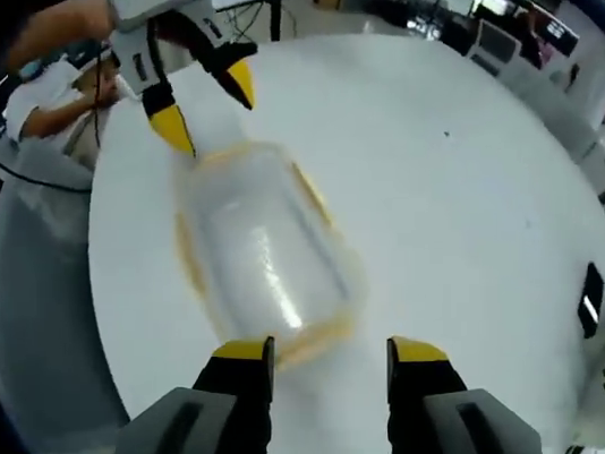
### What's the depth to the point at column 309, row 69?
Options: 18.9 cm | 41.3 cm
41.3 cm

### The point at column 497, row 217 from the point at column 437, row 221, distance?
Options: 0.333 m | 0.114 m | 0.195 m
0.114 m

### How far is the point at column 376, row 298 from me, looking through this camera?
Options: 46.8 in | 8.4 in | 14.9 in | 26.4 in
8.4 in

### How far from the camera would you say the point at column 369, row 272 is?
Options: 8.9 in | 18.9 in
8.9 in

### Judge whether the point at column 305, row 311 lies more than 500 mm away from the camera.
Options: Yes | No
No

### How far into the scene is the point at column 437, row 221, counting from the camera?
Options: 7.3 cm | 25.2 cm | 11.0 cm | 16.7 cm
25.2 cm

